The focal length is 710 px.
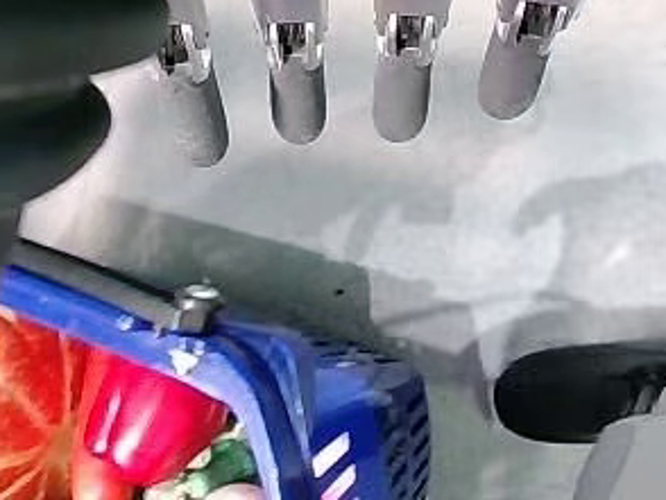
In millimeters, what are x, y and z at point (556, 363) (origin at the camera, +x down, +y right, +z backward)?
(92, 179, -572)

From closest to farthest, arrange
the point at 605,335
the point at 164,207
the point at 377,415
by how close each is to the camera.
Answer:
the point at 377,415, the point at 605,335, the point at 164,207

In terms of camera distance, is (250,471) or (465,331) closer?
(250,471)

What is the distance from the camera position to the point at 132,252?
0.754 meters

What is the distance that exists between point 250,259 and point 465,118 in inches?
9.47

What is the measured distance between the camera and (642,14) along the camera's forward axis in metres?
0.591

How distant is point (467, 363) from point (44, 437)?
1.124 feet

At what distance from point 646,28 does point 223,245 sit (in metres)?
0.418

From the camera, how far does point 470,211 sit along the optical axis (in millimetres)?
624

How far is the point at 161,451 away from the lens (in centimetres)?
44.4

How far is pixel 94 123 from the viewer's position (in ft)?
0.205

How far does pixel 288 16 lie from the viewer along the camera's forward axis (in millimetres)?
152

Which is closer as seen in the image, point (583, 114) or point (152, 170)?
point (583, 114)

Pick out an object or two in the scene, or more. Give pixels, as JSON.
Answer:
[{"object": "basket", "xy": [327, 467]}]

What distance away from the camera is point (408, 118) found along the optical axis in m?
0.205

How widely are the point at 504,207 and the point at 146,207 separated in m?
0.366

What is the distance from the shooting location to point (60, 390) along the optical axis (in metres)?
0.497

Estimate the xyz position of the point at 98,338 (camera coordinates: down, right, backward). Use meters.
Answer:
(0.039, -0.104, -0.315)
